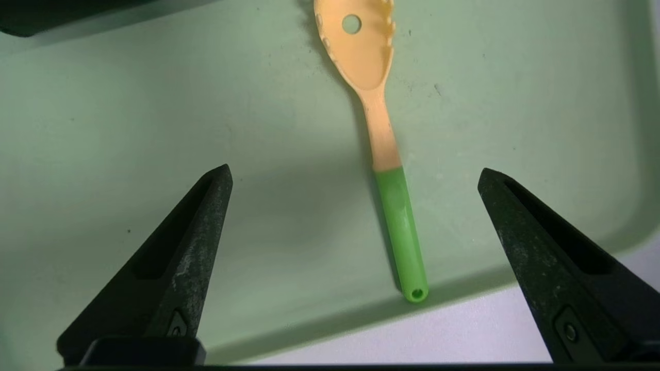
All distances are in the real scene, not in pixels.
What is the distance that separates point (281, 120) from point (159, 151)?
0.07 m

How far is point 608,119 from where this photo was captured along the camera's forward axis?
0.18 m

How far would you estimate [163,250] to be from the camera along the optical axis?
0.272 ft

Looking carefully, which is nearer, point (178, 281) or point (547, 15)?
point (178, 281)

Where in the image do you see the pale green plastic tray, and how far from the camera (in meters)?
(154, 103), 0.171 meters

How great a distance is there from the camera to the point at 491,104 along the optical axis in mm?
177

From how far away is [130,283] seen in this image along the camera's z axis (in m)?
0.07

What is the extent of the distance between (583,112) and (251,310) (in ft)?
0.70

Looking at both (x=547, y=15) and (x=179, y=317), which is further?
(x=547, y=15)

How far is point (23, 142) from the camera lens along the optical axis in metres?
0.17

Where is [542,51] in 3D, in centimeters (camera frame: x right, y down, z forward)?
(11.3, -7.3, 17.5)

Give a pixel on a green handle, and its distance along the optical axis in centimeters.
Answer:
[401, 230], 17.2 centimeters

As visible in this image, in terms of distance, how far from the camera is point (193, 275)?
3.39 inches

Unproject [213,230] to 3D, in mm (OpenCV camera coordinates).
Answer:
(-36, 13, 103)

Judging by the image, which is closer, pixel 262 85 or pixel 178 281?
pixel 178 281

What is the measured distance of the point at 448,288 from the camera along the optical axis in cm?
18.8

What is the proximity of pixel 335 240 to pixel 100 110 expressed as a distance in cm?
14.1

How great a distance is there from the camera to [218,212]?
4.23 inches
